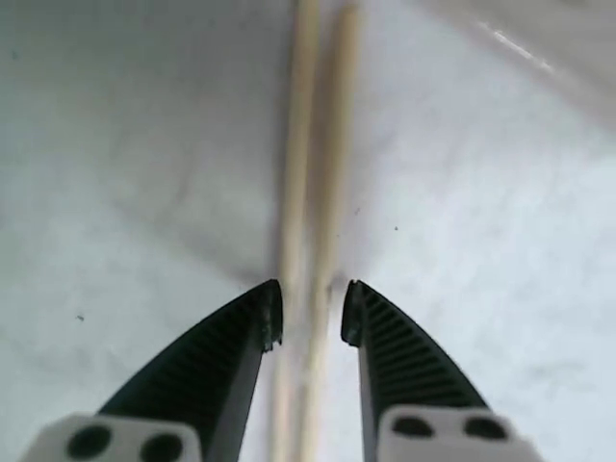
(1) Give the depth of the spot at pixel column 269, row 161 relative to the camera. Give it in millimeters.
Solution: ~132 millimeters.
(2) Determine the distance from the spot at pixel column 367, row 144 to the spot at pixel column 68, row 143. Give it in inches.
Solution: ~3.5 inches.
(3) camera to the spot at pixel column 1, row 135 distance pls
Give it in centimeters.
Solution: ~12.7 centimeters.
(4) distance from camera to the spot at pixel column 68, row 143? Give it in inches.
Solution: ~5.1 inches.
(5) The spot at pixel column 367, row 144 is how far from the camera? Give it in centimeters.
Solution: ~13.0 centimeters.
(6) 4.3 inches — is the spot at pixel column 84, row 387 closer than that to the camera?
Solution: No.
